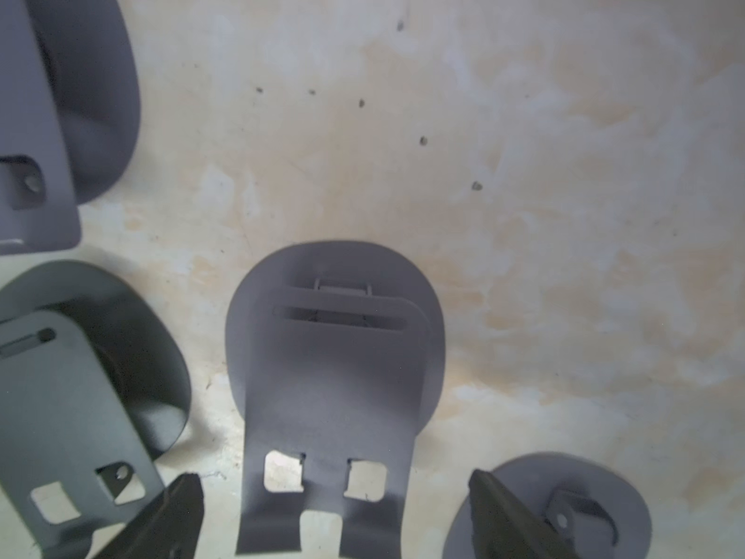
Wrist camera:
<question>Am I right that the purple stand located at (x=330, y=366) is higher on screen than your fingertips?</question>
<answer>Yes</answer>
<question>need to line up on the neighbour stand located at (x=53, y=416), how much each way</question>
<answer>Left by 3.8 inches, then up by 0.3 inches</answer>
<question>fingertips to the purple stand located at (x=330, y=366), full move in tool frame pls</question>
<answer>Left by 0.1 inches, then up by 0.9 inches, then forward by 0.8 inches</answer>
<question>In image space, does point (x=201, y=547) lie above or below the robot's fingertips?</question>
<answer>Below</answer>
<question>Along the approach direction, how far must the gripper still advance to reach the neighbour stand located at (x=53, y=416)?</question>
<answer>0.6 inches</answer>
